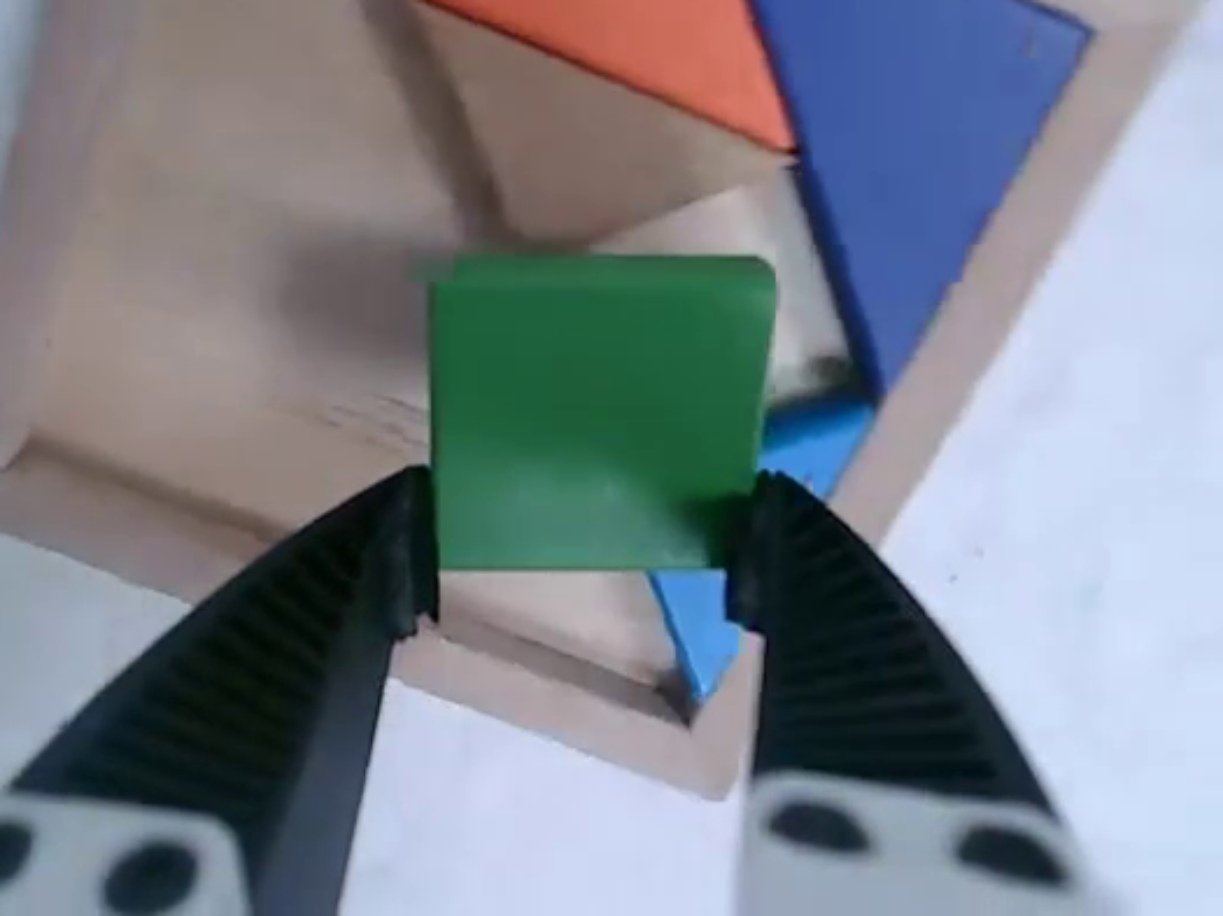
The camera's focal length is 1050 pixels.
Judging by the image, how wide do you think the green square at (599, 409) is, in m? About 0.036 metres.
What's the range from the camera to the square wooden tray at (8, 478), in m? About 0.143 metres.
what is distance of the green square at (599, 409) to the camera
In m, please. About 0.114 metres.
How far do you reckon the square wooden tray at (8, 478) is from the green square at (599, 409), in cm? About 8.4 centimetres.
